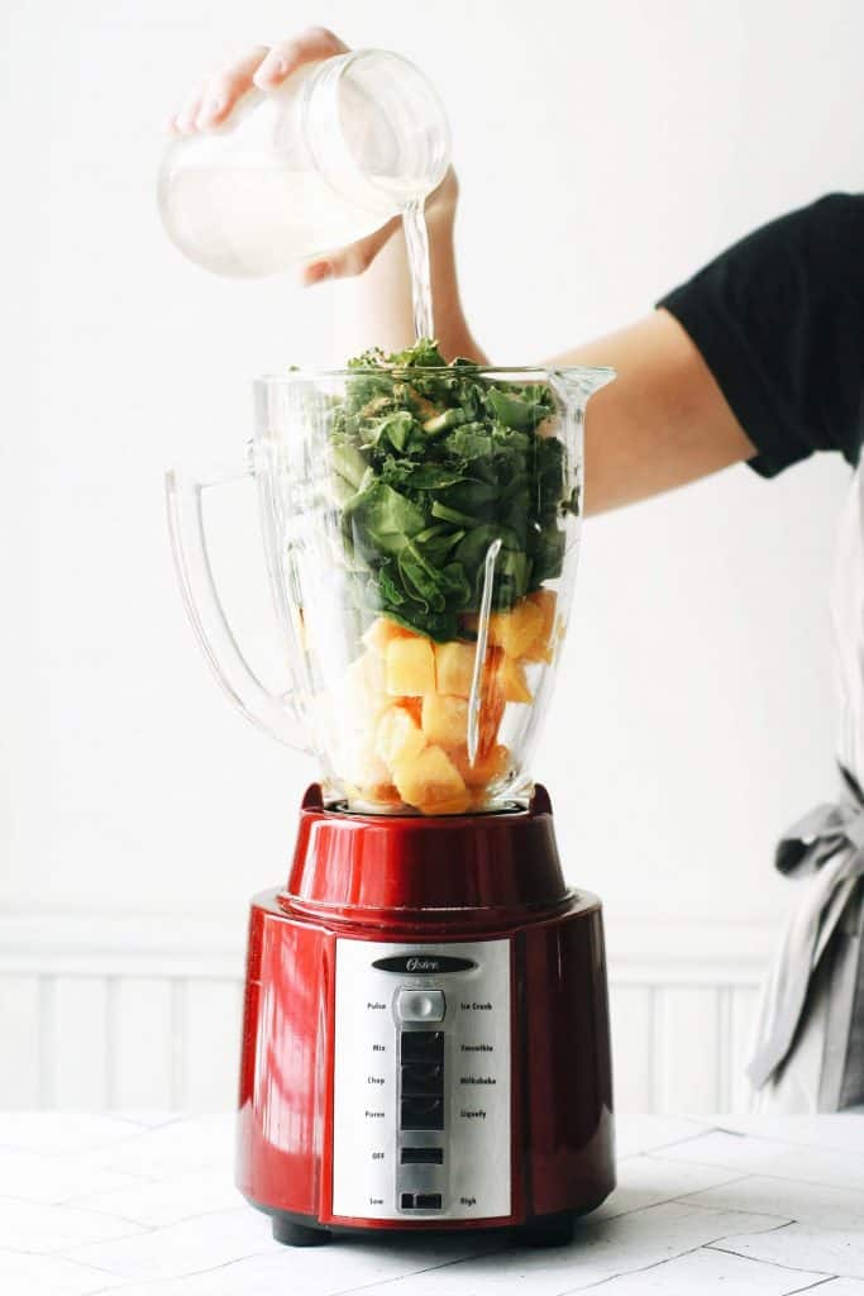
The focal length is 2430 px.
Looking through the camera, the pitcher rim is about 38in away.
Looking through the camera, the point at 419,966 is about 38in away.
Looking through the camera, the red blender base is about 38in away.
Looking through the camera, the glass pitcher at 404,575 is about 39in away.
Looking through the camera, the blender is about 40in away.
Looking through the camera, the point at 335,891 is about 39in away.
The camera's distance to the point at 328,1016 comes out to 38in.
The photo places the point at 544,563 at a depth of 40in.
